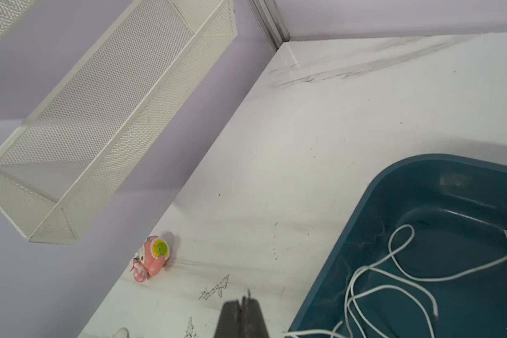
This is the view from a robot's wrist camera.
Would the test x > width / 2 evaluate to true for the pink toy?
[A] no
[B] yes
[A] no

Someone sees this photo directly on a screen. Which half, right or left, should they look at to find the pink toy?
[A] right
[B] left
[B] left

